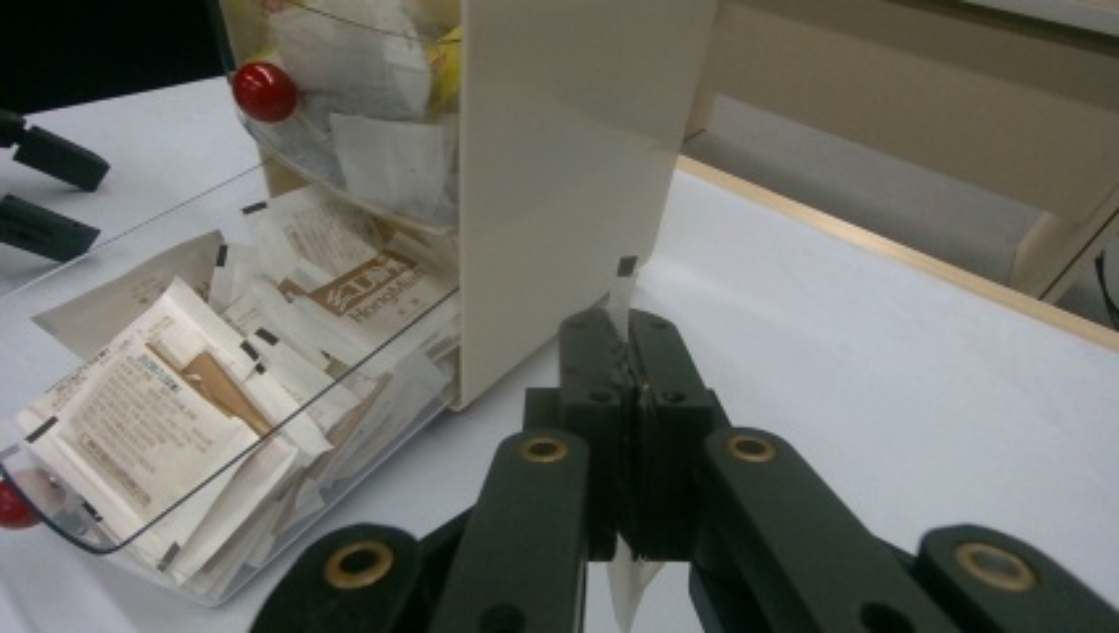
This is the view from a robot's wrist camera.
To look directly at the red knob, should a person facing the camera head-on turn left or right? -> Right
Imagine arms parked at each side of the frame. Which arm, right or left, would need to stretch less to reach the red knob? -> Left
